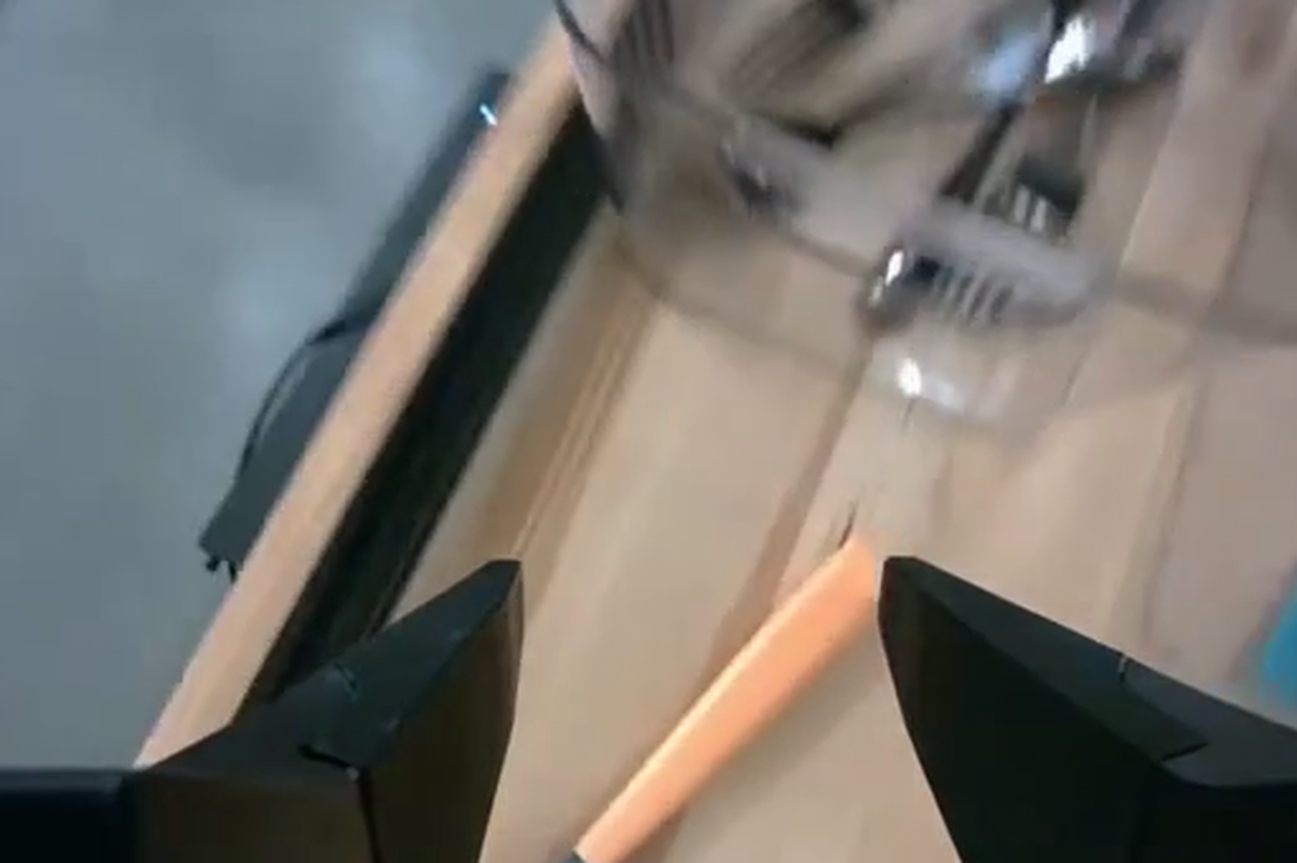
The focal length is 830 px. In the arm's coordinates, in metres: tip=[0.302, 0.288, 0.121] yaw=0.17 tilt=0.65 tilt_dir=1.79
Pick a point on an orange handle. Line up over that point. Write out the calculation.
Orange handle: at (734, 717)
Where the gripper would land: (692, 659)
Offset right in the image ~ 0.011 m
Offset up in the image ~ -0.015 m
Image right, in the arm's axes = (cos(yaw), sin(yaw)) = (cos(0.17), sin(0.17)) = (0.986, 0.169)
Image up, in the arm's axes = (-sin(yaw), cos(yaw)) = (-0.169, 0.986)
Move = offset right * image right + offset up * image up = 0.011 * (0.986, 0.169) + (-0.015) * (-0.169, 0.986) = (0.013, -0.013) m
Target = tip + move = (0.302, 0.288) + (0.013, -0.013) = (0.315, 0.275) m
Distance to move = sqrt(0.013**2 + (-0.013)**2) = 0.018 m
Lined up before moving (within 0.02 m)? 0.018 < 0.02, so yes
